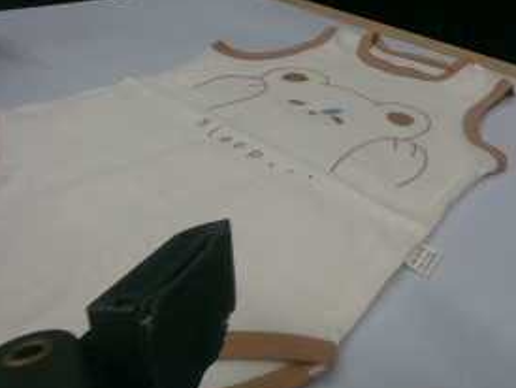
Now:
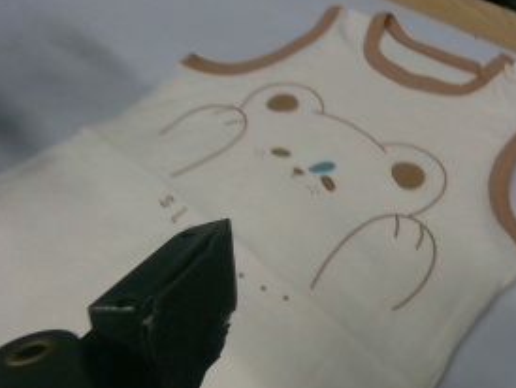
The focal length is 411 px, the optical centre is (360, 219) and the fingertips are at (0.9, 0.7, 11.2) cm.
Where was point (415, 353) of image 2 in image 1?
[417, 207]
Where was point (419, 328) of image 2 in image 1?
[419, 196]
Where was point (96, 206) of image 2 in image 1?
[143, 121]
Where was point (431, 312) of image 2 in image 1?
[428, 187]
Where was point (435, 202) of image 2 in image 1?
[423, 133]
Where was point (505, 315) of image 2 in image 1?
[484, 195]
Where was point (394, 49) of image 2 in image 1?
[381, 54]
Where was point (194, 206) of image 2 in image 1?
[228, 125]
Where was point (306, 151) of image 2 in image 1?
[317, 103]
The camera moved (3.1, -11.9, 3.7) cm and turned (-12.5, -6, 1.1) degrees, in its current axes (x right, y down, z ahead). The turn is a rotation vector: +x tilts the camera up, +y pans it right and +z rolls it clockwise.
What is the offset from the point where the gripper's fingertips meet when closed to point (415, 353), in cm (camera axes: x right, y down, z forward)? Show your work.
Same point in image 1: (417, 207)
Lens distortion: small
With the camera's turn undone = (417, 207) rotated by (12.5, 6, -1.1) degrees = (463, 112)
Shift in y = 112 − 353 = -241 px
Pixels from centre = 112 − 219 = -107 px
Depth = (focal length × move down − pixels from centre × move ahead) ÷ shift = (411 × (-11.9) − (-107) × 3.7) ÷ (-241) = (-4890.9 − (-395.9)) ÷ (-241) = -4495 ÷ (-241) = 18.7 cm
Right of the camera = (x − centre x) × depth ÷ focal length = (415 − 360) × 18.7 ÷ 411 = 2.5 cm
Down from the camera = (y − centre y) × depth ÷ focal length = (353 − 219) × 18.7 ÷ 411 = 6.1 cm
From the fingertips = (right, down, depth) − fingertips = (2.5, 6.1, 18.7) − (0.9, 0.7, 11.2) = (1.6, 5.4, 7.5) cm
If I closed now, would that point be between the fingertips? no
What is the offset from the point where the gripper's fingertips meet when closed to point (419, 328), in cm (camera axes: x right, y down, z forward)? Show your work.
Same point in image 1: (419, 196)
Lens distortion: small
With the camera's turn undone = (419, 196) rotated by (12.5, 6, -1.1) degrees = (466, 100)
Shift in y = 100 − 328 = -228 px
Pixels from centre = 100 − 219 = -119 px
Depth = (focal length × move down − pixels from centre × move ahead) ÷ shift = (411 × (-11.9) − (-119) × 3.7) ÷ (-228) = (-4890.9 − (-440.3)) ÷ (-228) = -4450.6 ÷ (-228) = 19.5 cm
Right of the camera = (x − centre x) × depth ÷ focal length = (419 − 360) × 19.5 ÷ 411 = 2.8 cm
Down from the camera = (y − centre y) × depth ÷ focal length = (328 − 219) × 19.5 ÷ 411 = 5.2 cm
From the fingertips = (right, down, depth) − fingertips = (2.8, 5.2, 19.5) − (0.9, 0.7, 11.2) = (1.9, 4.5, 8.3) cm
If I closed now, would that point be between the fingertips? no
